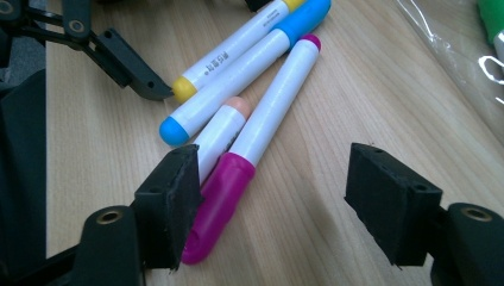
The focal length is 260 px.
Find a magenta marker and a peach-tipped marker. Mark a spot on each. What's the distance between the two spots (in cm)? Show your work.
Magenta marker: at (256, 143), depth: about 11.7 cm
Peach-tipped marker: at (222, 135), depth: about 12.0 cm
Gap in the image plane: about 1.6 cm
Depth gap = 12.0 - 11.7 = 0.3 cm
Straight-line distance = sqrt(gap in the image plane^2 + depth gap^2) = sqrt(1.6^2 + 0.3^2) = 1.6 cm
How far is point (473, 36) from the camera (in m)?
0.164
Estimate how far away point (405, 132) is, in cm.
13.4
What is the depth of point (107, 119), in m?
0.141
